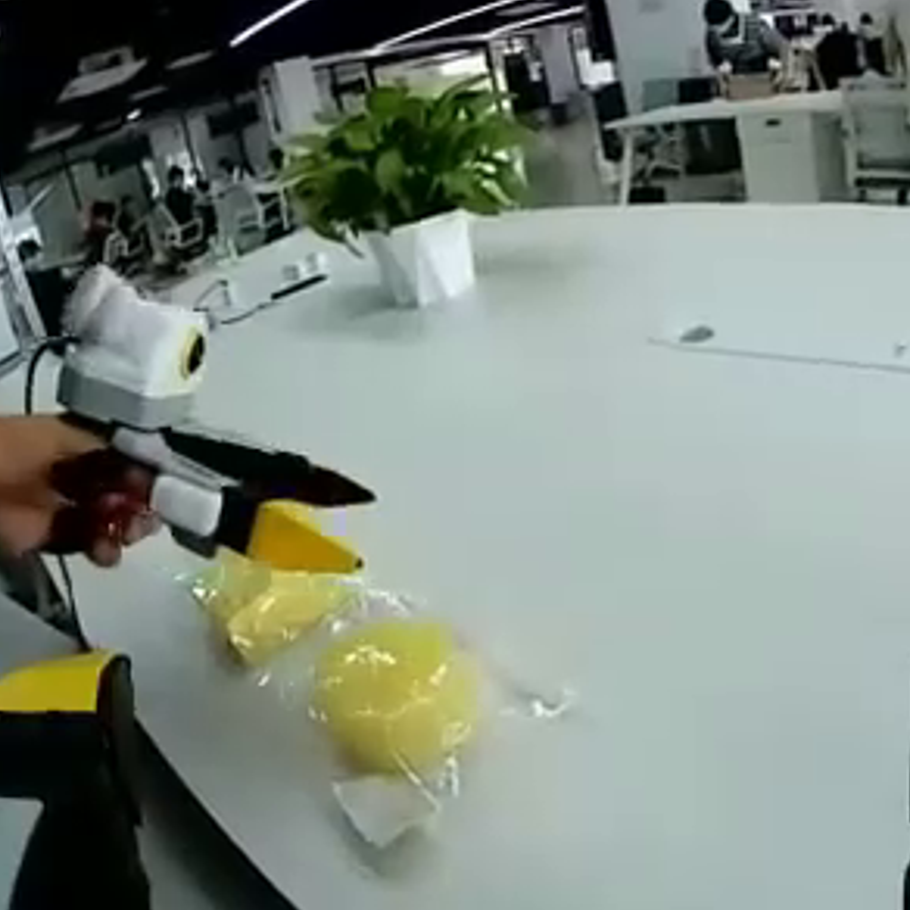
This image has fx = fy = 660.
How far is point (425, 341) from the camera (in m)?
0.818
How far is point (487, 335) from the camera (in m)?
0.787
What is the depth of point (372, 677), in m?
0.290
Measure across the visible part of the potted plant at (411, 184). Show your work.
Physical span ≈ 28.6 cm
Edges: (362, 242), (492, 91)
Span in pixels = √((492 - 362)² + (242 - 91)²) = 199 px
